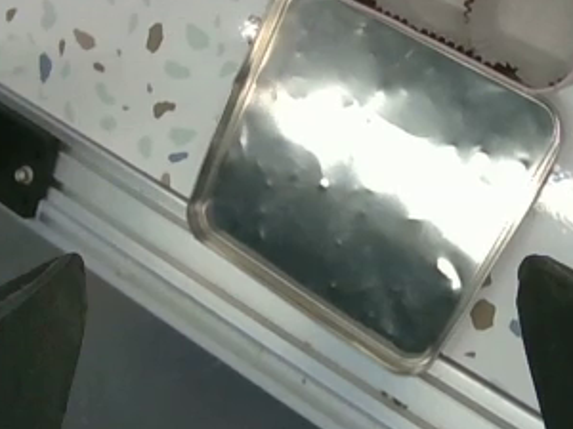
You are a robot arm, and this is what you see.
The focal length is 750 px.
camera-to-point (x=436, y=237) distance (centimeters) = 43.1
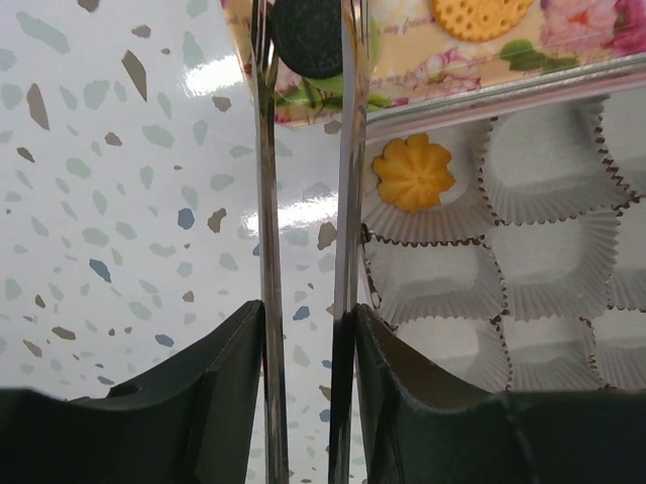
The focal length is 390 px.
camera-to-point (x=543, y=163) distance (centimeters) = 20.8
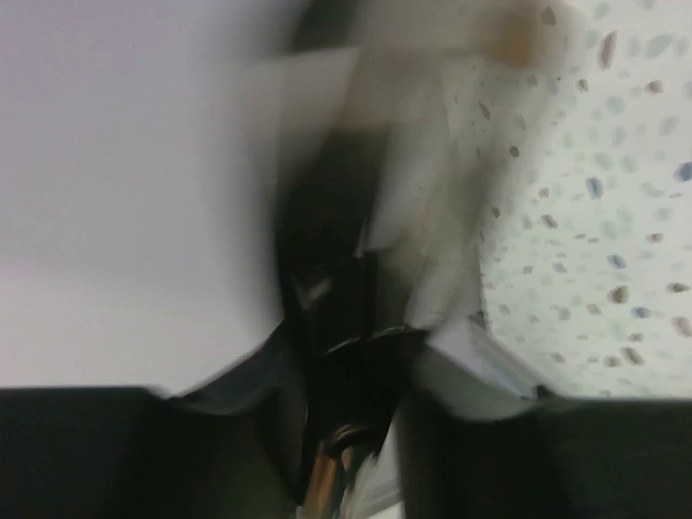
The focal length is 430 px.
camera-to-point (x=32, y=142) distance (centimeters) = 51.8
